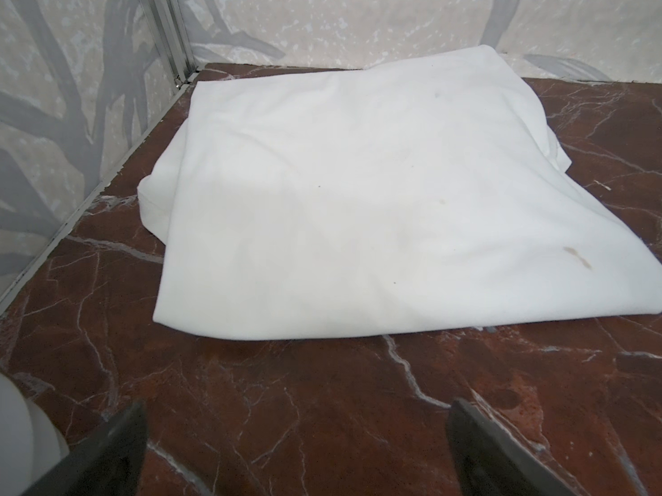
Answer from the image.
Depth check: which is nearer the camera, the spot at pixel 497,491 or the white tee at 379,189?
spot at pixel 497,491
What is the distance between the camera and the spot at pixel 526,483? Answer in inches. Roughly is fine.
3
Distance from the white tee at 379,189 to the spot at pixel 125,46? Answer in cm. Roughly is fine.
35
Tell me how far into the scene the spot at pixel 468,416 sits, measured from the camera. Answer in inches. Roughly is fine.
3
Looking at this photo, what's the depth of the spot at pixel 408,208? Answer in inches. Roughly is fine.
8
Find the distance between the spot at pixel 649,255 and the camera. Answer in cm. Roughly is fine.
19
